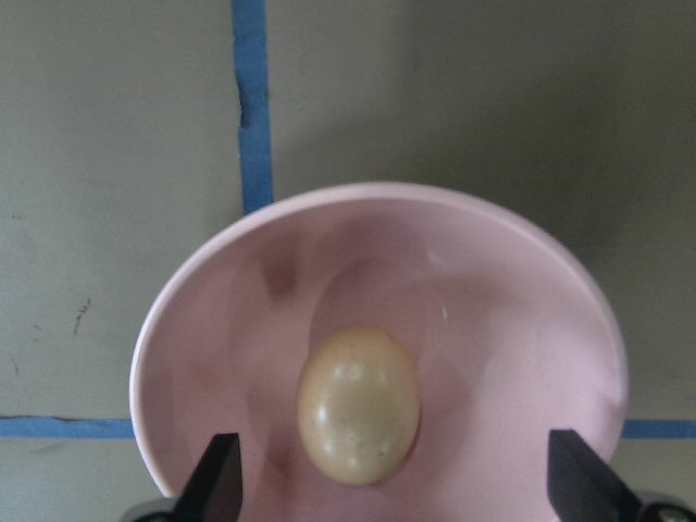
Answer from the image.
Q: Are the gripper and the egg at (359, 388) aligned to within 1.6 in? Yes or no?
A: yes
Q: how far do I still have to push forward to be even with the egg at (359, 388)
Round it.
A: about 0.01 m
